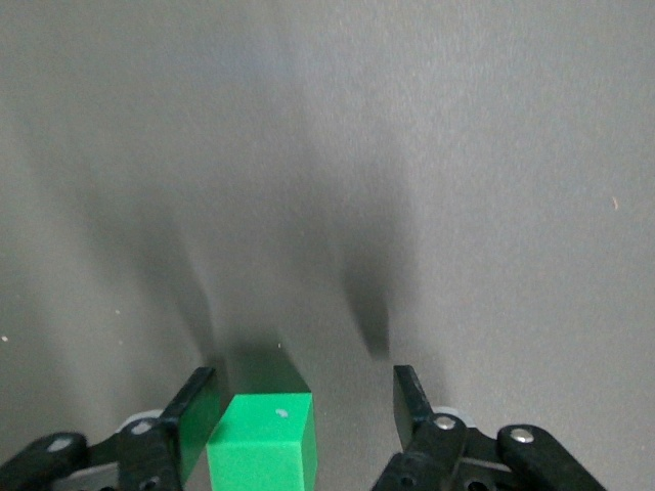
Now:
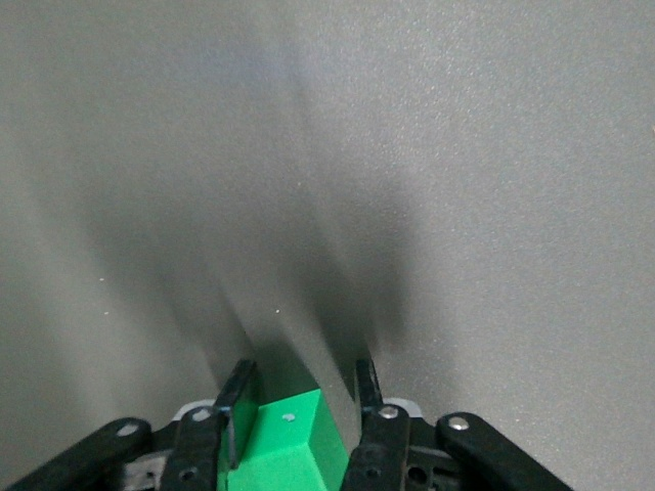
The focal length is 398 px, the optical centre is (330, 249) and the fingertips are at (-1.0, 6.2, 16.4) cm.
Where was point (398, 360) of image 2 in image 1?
[385, 358]
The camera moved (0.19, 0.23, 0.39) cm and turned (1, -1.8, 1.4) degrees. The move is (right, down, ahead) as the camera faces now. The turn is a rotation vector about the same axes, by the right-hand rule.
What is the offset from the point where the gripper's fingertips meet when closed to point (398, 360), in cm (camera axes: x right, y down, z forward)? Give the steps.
Same point in image 1: (385, 358)
Lens distortion: small
Corrected for the turn = (385, 358) rotated by (-1, 1.8, -1.4) degrees = (401, 365)
Parallax in y = 365 - 360 = 5 px, too small to triangulate
Depth ≈ 15.3 cm
Right of the camera = (x - centre x) * depth / focal length = (398 - 330) * 15.3 / 398 = 2.6 cm
Down from the camera = (y - centre y) * depth / focal length = (360 - 249) * 15.3 / 398 = 4.3 cm
From the fingertips = (right, down, depth) - fingertips = (2.6, 4.3, 15.3) - (-1.0, 6.2, 16.4) = (3.6, -1.9, -1.1) cm
Would closing now pinch that exact spot? no
